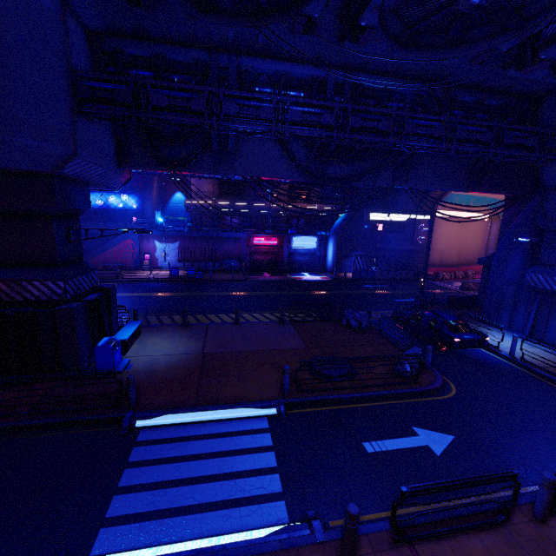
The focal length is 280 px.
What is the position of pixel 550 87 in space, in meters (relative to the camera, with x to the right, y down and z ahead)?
(12.77, -8.94, 13.03)

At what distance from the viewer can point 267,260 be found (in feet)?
120

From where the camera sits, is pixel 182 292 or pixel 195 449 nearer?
pixel 195 449

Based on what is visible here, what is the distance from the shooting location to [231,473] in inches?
273

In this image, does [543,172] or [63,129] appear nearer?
[63,129]

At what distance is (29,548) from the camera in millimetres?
5219

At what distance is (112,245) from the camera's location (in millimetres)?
32156

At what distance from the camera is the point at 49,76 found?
8.73 m

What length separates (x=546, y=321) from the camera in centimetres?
1512

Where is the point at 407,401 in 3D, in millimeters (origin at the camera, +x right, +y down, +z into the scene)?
(4670, 4481, 10062)

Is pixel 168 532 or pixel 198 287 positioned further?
pixel 198 287

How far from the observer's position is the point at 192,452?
7.53 m

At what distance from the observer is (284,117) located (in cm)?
1072

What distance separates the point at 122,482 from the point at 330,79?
15730mm

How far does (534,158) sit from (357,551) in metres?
17.0

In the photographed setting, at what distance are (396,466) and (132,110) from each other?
45.3 feet

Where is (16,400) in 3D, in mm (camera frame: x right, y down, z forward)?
(-8532, 3989, 9086)

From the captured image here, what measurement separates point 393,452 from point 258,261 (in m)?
30.2

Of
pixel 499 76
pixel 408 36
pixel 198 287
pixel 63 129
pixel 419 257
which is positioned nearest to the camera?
pixel 408 36

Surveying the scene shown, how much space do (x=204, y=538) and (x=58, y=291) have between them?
9659 mm

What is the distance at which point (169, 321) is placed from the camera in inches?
679

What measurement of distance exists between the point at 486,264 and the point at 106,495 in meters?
25.0

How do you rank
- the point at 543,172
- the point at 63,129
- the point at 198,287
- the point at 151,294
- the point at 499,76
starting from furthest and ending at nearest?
the point at 198,287 > the point at 151,294 > the point at 543,172 > the point at 499,76 > the point at 63,129
